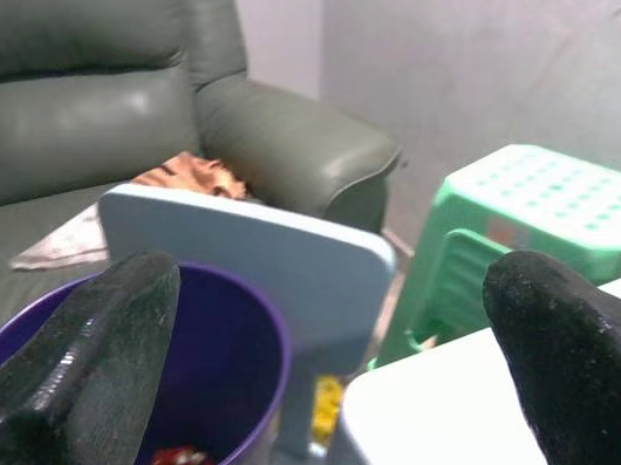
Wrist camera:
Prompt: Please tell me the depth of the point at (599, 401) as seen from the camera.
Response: 0.068 meters

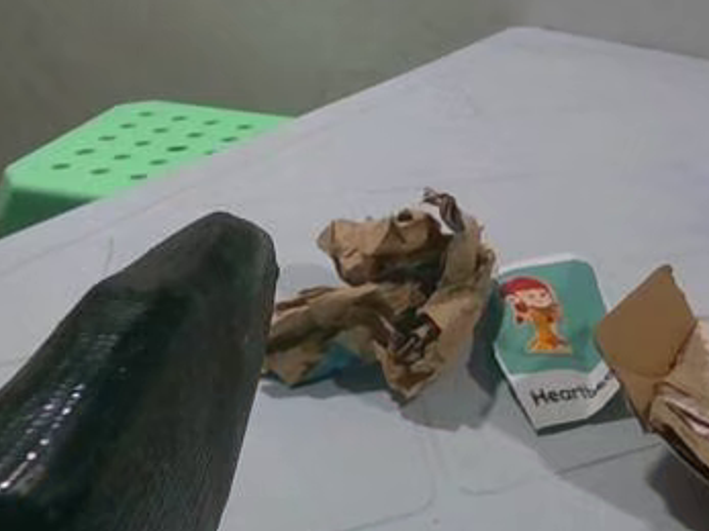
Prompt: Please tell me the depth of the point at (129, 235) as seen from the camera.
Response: 0.402 meters

